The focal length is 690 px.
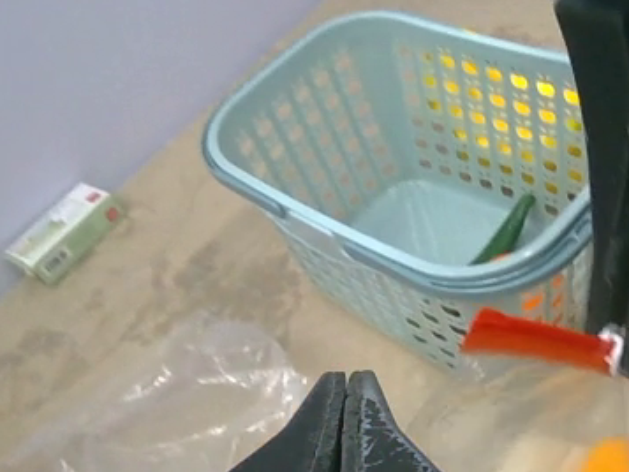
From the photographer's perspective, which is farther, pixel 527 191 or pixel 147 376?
pixel 147 376

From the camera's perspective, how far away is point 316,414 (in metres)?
0.11

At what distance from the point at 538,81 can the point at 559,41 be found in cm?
30.7

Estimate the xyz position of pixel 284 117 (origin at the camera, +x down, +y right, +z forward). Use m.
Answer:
(-0.093, -0.022, 0.549)

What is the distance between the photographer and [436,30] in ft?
1.68

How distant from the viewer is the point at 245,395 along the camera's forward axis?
17.40 inches

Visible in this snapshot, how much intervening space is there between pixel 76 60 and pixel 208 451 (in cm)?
43.9

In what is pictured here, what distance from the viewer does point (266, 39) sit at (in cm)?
91.9

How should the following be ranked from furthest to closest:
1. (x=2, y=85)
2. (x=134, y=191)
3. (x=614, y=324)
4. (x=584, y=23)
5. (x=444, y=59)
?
(x=134, y=191), (x=2, y=85), (x=444, y=59), (x=614, y=324), (x=584, y=23)

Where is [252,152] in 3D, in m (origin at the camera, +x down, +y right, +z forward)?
(-0.063, -0.046, 0.535)

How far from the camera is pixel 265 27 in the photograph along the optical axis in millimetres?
911

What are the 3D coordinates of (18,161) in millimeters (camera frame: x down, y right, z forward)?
(-75, -297, 729)

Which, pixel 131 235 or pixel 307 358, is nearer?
pixel 307 358

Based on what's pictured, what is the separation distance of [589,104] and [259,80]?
37.0 centimetres

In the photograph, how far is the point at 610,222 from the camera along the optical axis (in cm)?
19.6

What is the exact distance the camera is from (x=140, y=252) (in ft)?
2.36

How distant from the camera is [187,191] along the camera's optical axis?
76.4 centimetres

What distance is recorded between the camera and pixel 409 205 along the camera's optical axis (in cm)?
62.8

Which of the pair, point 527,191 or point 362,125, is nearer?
point 527,191

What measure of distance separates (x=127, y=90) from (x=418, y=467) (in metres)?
0.76

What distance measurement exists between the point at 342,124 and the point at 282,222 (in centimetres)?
17.0

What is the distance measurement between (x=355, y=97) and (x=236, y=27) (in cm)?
35.1

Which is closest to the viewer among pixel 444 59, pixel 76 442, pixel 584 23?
pixel 584 23
